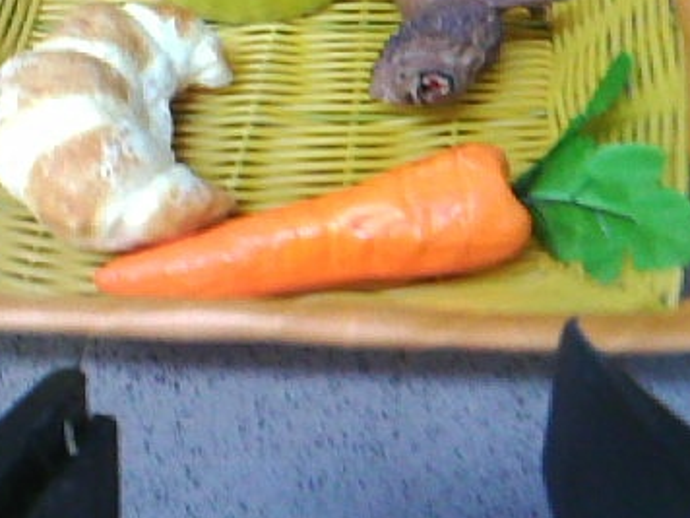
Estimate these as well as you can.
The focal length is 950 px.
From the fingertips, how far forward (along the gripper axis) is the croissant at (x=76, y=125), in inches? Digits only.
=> 7.6
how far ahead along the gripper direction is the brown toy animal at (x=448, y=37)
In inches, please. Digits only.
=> 9.3
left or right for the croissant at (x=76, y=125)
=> left
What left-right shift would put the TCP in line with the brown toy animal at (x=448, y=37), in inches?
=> right: 1.8
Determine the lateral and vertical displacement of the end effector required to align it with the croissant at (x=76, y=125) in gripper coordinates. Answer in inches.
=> left: 3.1, down: 0.9
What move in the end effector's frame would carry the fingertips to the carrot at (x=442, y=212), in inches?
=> right: 1.5, down: 1.8, forward: 6.9
